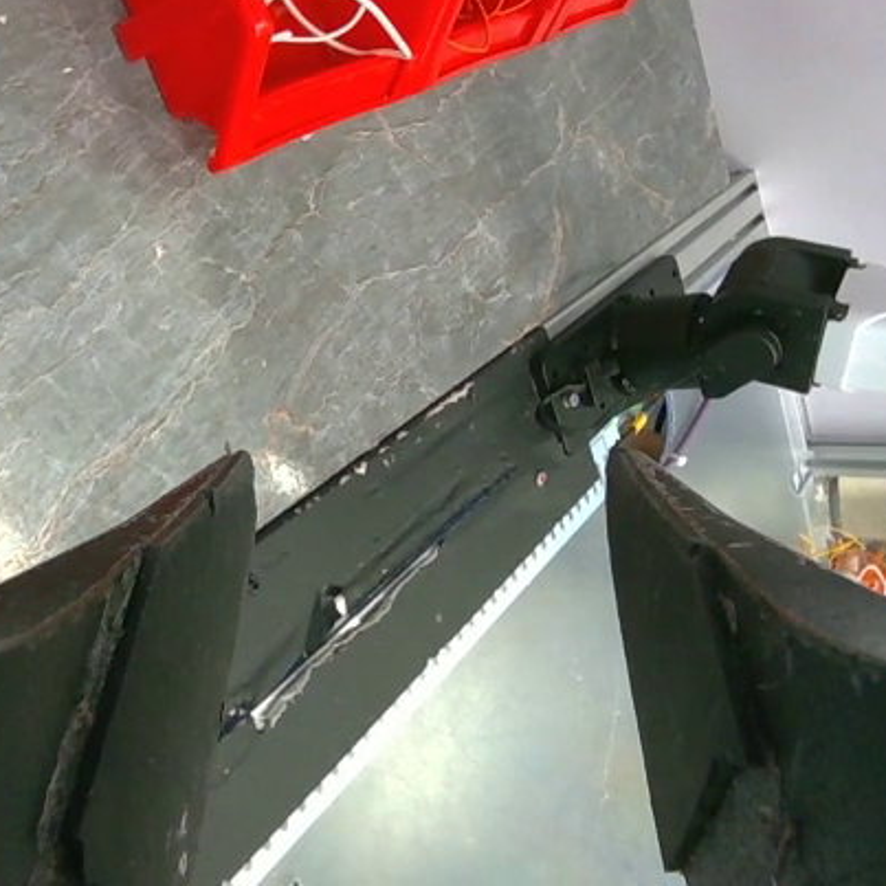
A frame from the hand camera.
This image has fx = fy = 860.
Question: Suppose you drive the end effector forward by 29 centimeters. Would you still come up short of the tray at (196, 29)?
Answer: No

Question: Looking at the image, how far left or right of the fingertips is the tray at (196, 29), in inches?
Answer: Something like 3.3 inches left.

